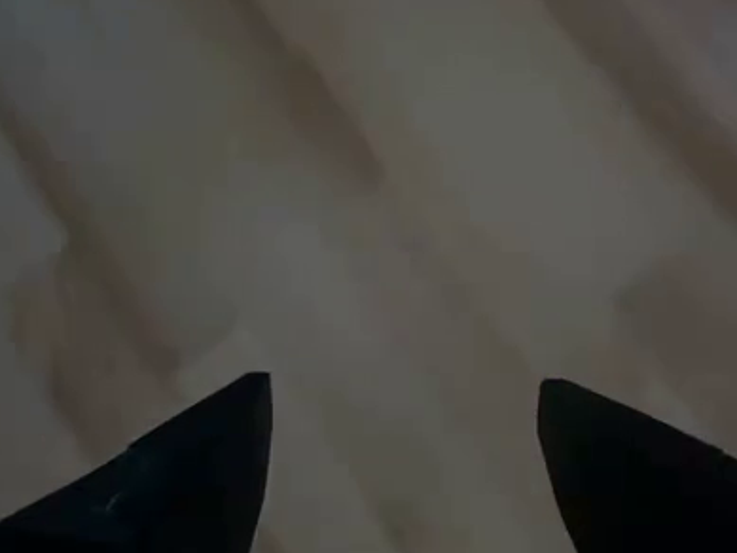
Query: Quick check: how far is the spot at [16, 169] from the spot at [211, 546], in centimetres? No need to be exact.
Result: around 28 cm
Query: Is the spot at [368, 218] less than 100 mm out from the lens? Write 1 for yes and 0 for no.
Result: 0
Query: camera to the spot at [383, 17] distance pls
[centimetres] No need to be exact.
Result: around 30 cm
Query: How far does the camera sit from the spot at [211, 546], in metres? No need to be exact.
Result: around 0.07 m
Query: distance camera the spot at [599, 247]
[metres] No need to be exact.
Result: around 0.28 m
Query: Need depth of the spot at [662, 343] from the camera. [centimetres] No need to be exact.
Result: around 27 cm
